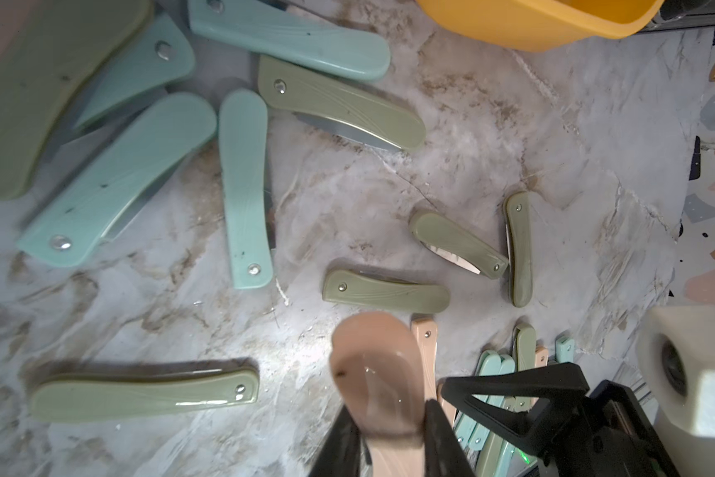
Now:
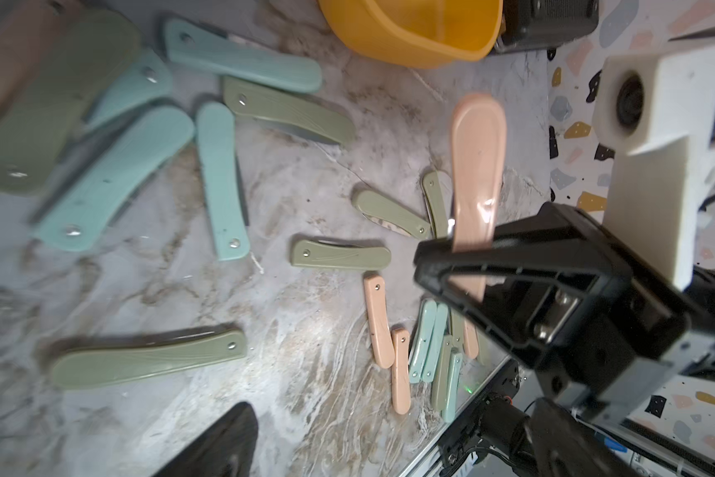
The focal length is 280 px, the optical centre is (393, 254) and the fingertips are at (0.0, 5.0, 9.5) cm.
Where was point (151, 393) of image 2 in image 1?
[147, 428]
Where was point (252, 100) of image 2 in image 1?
[293, 89]
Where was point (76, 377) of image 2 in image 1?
[59, 410]
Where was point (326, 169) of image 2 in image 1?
[381, 181]
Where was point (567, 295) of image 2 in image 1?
out of view
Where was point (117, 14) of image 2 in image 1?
out of view
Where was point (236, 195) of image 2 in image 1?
[261, 210]
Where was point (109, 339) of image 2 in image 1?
[104, 366]
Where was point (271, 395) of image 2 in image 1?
[283, 444]
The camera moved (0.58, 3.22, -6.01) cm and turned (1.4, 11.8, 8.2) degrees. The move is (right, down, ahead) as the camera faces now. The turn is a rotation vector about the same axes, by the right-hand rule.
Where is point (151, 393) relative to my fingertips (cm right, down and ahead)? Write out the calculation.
Match in image 1: (147, 428)
Lens distortion: small
With the camera's turn undone = (147, 428) rotated by (-1.4, -11.8, -8.2) degrees = (52, 528)
Disparity in y = 528 − 393 = 135 px
Pixels from centre = 528 − 254 = 274 px
Depth = (focal length × move down − pixels from centre × move ahead) / disparity = (280 × 3.22 − 274 × (-6.01)) / 135 = (901.6 − (-1646.74)) / 135 = 2548.34 / 135 = 18.9 cm
Right of the camera ≈ -16.4 cm
Down from the camera ≈ 8.7 cm
From the fingertips = (right, down, depth) − fingertips = (-16.4, 8.7, 18.9) − (0.0, 5.0, 9.5) = (-16.4, 3.7, 9.4) cm
Would closing now pinch that exact spot? no
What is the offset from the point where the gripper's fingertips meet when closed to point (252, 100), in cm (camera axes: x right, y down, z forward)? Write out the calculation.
Match in image 1: (293, 89)
Lens distortion: small
With the camera's turn undone = (293, 89) rotated by (-1.4, -11.8, -8.2) degrees = (198, 102)
Disparity in x = 198 − 252 = -54 px
Pixels from centre = 198 − 393 = -195 px
Depth = (focal length × move right − pixels from centre × move ahead) / disparity = (280 × 0.58 − (-195) × (-6.01)) / (-54) = (162.4 − 1171.95) / (-54) = -1009.55 / (-54) = 18.7 cm
Right of the camera ≈ -9.4 cm
Down from the camera ≈ -9.7 cm
From the fingertips = (right, down, depth) − fingertips = (-9.4, -9.7, 18.7) − (0.0, 5.0, 9.5) = (-9.4, -14.7, 9.2) cm
Would closing now pinch that exact spot? no
